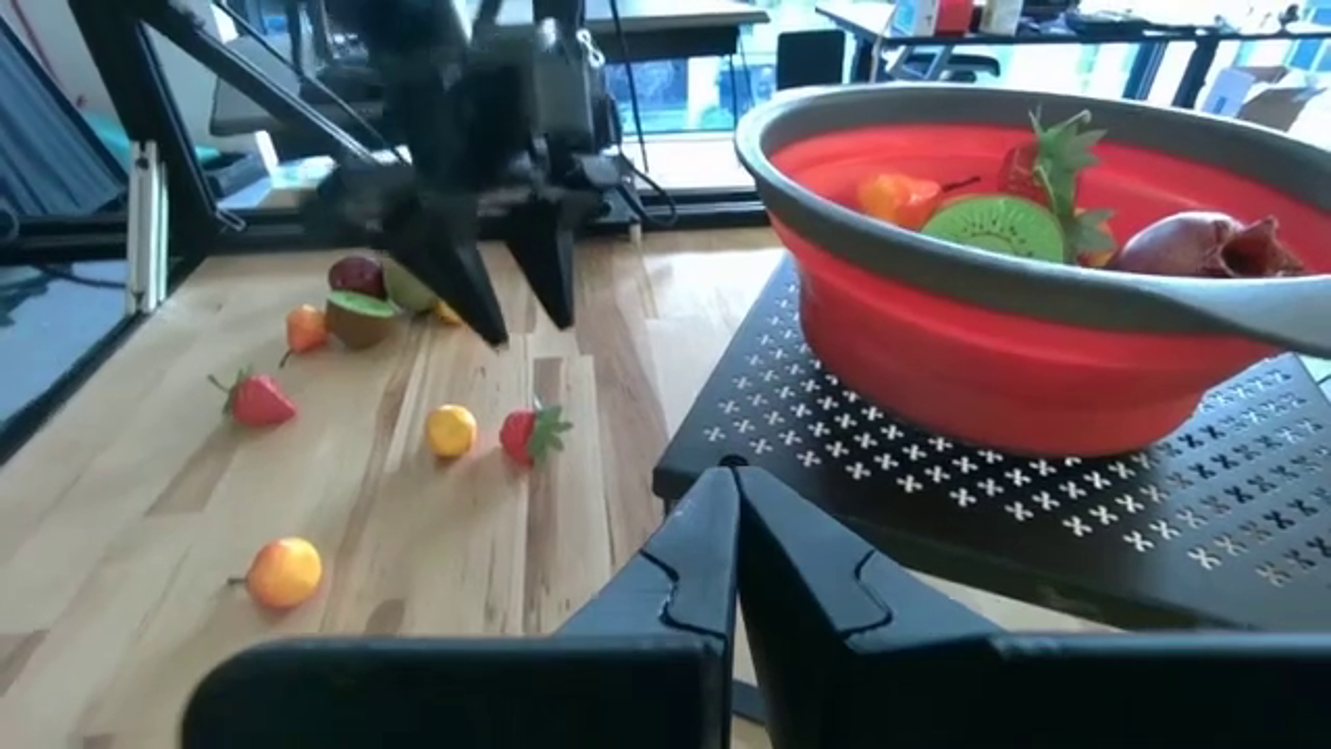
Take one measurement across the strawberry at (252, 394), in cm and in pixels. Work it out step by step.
Real size: about 3.9 cm
Edges: (242, 370), (266, 426)
Apparent size = sqrt((266 - 242)^2 + (426 - 370)^2) = 61 px
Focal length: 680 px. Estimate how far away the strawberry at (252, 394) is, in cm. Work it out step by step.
Depth = focal length * real size / apparent size = 680 * 3.9 / 61 = 43.5 cm
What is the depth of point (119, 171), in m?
2.92
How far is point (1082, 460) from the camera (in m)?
0.22
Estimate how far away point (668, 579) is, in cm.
6.7
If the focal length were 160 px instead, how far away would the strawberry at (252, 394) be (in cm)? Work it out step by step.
Depth = focal length * real size / apparent size = 160 * 3.9 / 61 = 10.2 cm
